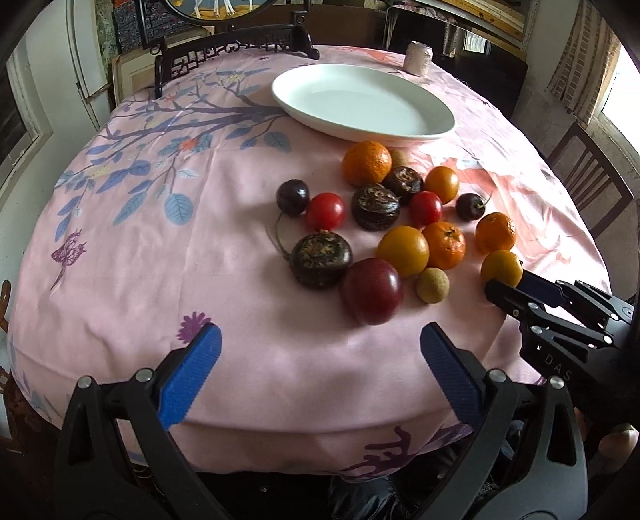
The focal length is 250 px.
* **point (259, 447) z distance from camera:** 102 millimeters
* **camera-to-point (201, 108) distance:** 300 millimeters
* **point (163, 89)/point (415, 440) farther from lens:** point (163, 89)
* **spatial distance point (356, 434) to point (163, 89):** 651 millimeters
